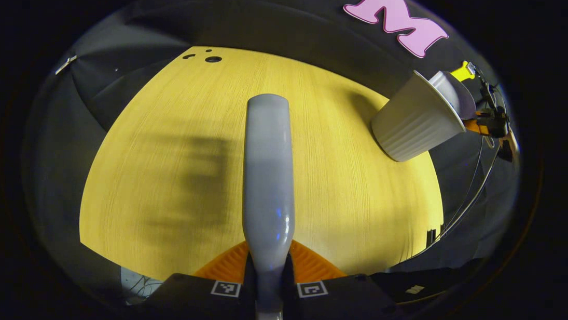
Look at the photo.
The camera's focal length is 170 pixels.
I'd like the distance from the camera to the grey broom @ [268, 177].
114 mm.
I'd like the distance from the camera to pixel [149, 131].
234 mm.
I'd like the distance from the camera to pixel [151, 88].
280 mm.
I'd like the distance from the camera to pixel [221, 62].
392 mm.
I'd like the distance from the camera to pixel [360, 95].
512 mm.
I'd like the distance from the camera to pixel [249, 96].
344 mm.
